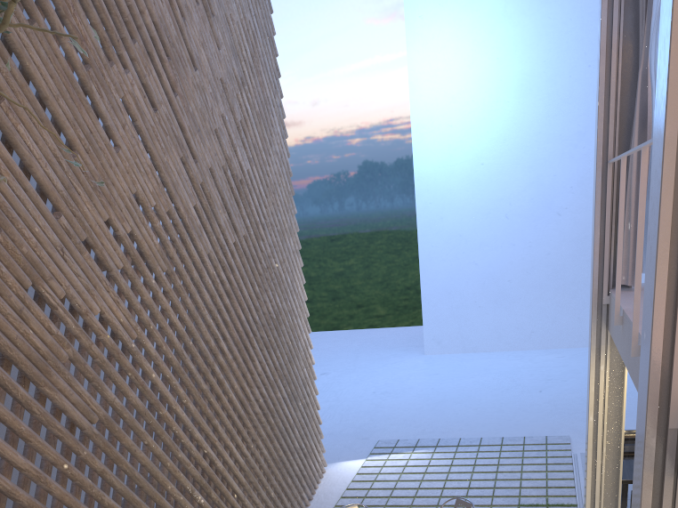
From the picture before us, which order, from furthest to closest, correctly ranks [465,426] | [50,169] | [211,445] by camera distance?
[465,426] > [211,445] > [50,169]

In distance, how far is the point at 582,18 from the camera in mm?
9098

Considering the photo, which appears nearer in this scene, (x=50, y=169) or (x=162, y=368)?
(x=50, y=169)

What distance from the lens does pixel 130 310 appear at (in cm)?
267

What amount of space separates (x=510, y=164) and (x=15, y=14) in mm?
7699

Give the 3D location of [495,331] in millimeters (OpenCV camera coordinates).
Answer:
(1971, 919, 9496)

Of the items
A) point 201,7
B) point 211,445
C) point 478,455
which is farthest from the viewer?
point 478,455

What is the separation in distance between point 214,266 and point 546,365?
583 centimetres

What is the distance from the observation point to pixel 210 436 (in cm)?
305

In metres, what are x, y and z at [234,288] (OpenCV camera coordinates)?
(-0.50, 0.17, 3.72)

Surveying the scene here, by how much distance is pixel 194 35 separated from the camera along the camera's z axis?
364 cm

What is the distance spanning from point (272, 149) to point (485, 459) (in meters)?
2.52

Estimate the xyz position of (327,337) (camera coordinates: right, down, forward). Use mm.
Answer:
(-184, 1271, 12018)

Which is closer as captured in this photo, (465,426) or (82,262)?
(82,262)

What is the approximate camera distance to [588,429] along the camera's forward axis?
3238mm

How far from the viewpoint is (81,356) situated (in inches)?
83.8

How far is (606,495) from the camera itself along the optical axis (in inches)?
130

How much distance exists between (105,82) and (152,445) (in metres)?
1.11

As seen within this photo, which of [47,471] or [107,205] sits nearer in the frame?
[47,471]

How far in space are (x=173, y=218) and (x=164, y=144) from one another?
25 centimetres

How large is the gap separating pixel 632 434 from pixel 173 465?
297 cm

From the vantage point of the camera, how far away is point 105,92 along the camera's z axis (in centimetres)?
264

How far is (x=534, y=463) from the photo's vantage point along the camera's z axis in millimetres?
5098
